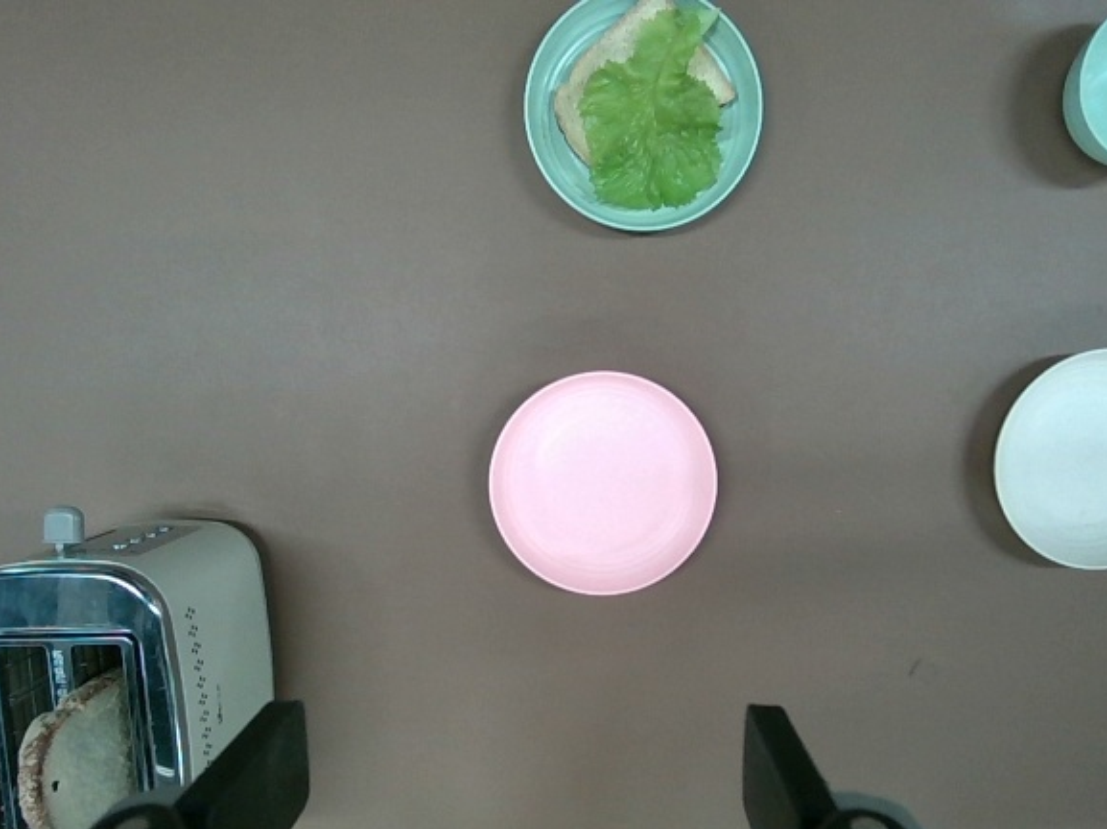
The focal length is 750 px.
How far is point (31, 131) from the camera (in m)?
0.63
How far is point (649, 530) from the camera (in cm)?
67.5
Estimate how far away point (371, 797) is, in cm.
70.3
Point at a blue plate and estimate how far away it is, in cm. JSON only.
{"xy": [538, 104], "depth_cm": 62.2}
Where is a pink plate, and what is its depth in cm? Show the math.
Position in the image: (601, 471)
Edges: (490, 483), (716, 483)
Apparent size = 716 - 490 = 226 px
Actual size ≈ 20.0 cm
Distance from the camera = focal length * actual size / apparent size = 750 * 20.0 / 226 = 66.4 cm
